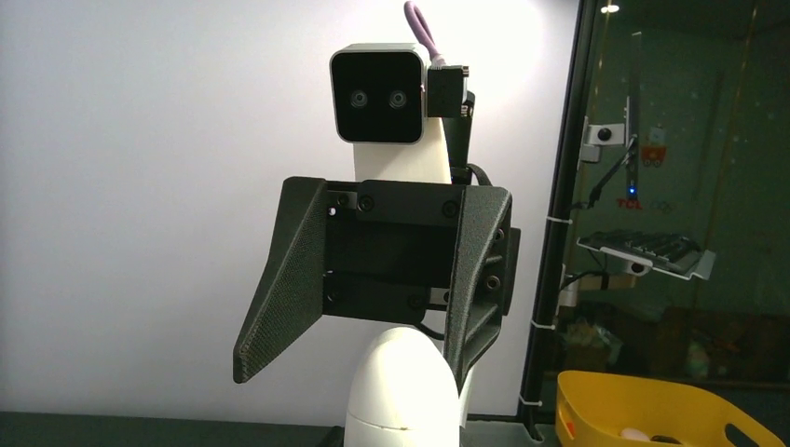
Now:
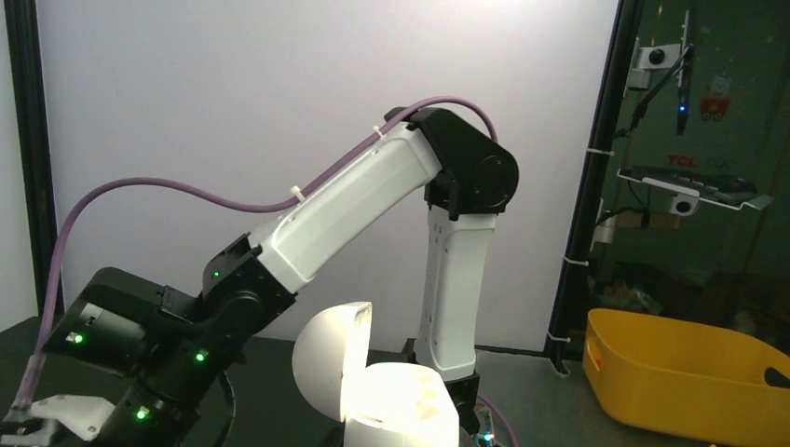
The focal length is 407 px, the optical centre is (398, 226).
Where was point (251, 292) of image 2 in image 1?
moved
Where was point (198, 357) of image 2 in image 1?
moved
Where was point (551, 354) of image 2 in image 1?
[524, 418]
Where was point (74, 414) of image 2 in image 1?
out of view
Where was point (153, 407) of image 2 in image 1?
moved
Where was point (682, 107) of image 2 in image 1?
[632, 189]
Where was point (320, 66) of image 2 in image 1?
[286, 142]
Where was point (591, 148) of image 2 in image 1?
[550, 216]
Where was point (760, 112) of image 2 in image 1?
[693, 158]
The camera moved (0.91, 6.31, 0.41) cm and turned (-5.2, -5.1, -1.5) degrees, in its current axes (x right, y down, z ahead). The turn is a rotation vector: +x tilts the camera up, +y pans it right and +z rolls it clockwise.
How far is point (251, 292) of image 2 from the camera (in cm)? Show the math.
Match in image 1: it moved, so can't triangulate
Estimated depth ≈ 32.2 cm
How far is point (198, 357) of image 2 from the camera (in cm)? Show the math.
Match in image 1: it moved, so can't triangulate
Estimated depth ≈ 31.7 cm
